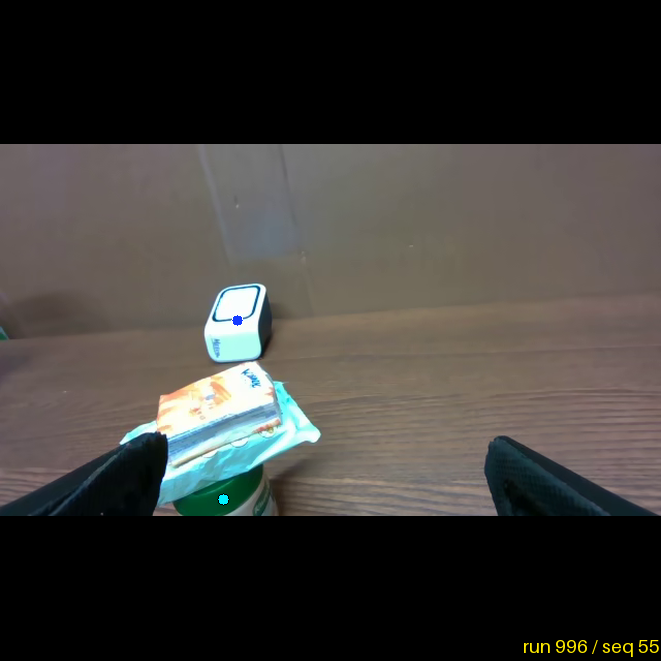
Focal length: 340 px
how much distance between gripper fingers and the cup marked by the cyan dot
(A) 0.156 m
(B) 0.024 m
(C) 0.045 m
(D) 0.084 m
(A)
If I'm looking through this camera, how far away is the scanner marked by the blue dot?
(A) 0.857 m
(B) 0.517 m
(B)
